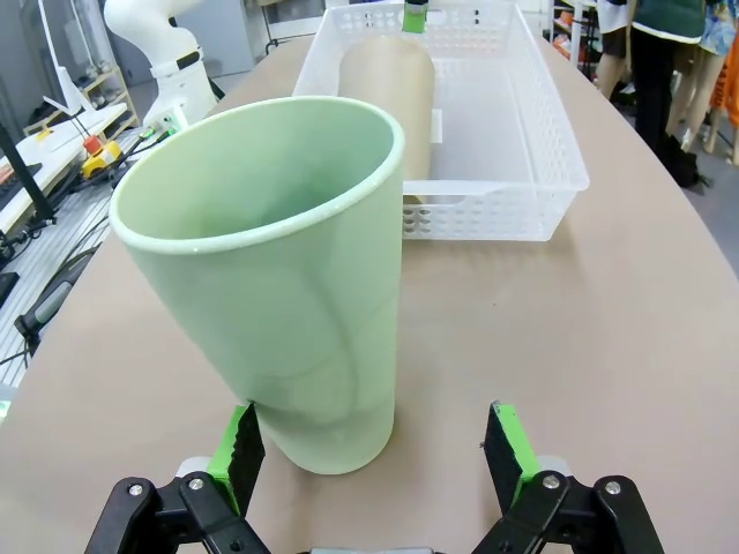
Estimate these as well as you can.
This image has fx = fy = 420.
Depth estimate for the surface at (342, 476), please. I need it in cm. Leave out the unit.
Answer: 20.2
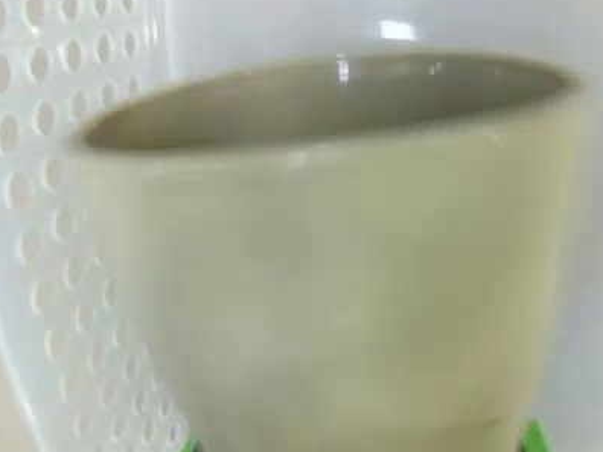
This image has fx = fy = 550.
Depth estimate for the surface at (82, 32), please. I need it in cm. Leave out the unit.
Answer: 12.0
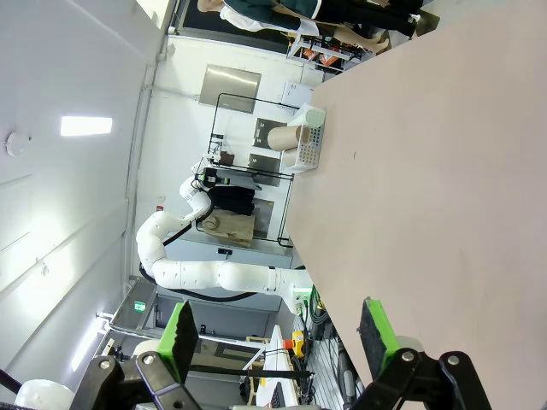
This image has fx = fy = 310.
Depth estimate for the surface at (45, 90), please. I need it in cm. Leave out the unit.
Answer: 157.0
